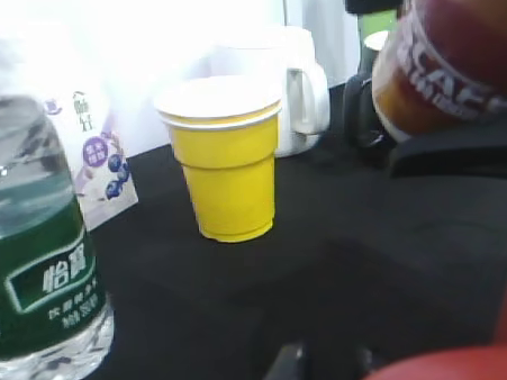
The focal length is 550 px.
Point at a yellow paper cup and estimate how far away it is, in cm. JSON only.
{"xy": [219, 118], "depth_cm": 28.9}
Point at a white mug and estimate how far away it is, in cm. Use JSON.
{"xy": [281, 51], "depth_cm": 41.7}
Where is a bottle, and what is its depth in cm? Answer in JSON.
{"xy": [34, 306], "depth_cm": 21.0}
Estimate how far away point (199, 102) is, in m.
0.307
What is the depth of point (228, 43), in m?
0.441
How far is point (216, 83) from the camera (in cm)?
33.9
